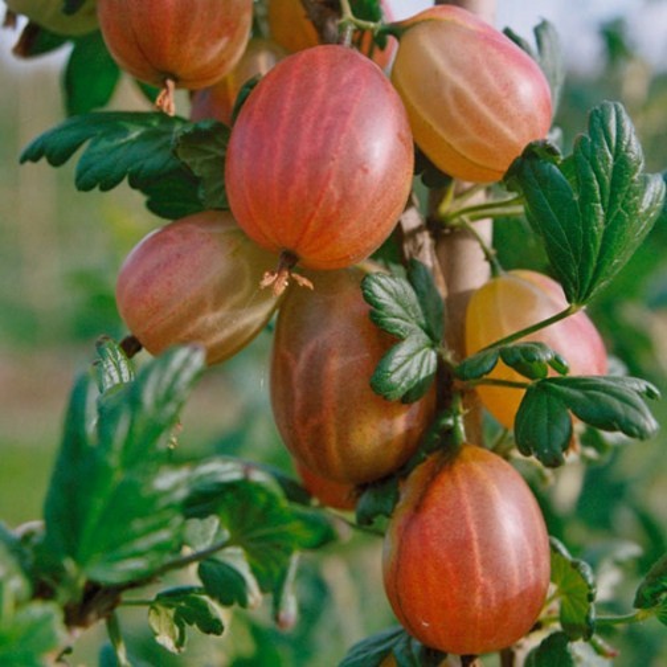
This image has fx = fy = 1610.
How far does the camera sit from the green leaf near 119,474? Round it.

About 15cm.

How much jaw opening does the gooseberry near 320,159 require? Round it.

roughly 2cm

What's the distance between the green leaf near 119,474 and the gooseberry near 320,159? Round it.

The distance is about 5cm.

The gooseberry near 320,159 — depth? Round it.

The depth is 19cm.

